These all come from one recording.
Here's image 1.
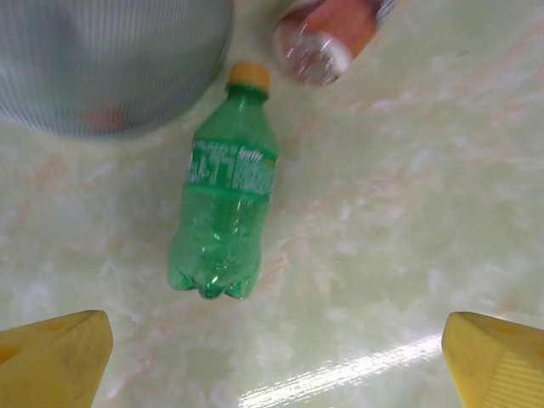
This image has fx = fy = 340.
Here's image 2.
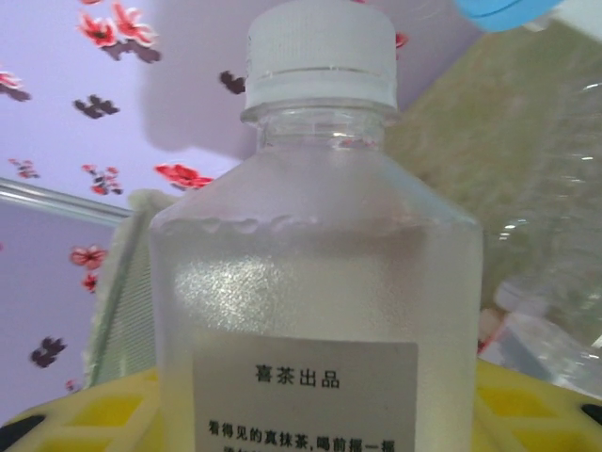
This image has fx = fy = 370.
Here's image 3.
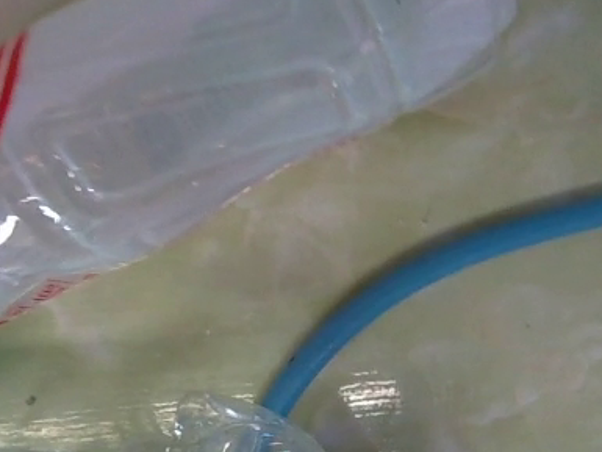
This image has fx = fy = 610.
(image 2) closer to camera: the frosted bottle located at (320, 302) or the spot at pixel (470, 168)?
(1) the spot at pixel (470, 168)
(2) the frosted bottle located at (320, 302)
(2) the frosted bottle located at (320, 302)
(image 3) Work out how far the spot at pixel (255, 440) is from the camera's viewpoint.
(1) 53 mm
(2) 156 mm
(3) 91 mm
(2) 156 mm
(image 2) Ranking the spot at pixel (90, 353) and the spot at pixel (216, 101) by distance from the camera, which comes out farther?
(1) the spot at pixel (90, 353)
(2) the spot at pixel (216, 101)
(2) the spot at pixel (216, 101)
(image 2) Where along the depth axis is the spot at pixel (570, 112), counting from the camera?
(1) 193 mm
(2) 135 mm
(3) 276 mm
(3) 276 mm
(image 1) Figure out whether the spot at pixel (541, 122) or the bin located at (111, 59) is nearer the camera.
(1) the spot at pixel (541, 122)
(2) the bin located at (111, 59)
(2) the bin located at (111, 59)
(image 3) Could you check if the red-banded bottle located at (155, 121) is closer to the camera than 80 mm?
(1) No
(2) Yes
(1) No
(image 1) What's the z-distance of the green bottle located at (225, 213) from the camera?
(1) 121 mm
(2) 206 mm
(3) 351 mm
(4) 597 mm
(2) 206 mm
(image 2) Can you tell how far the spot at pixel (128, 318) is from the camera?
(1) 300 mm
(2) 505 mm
(1) 300 mm
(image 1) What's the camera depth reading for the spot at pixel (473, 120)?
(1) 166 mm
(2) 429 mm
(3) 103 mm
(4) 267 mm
(4) 267 mm
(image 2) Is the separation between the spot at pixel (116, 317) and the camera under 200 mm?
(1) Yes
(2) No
(2) No
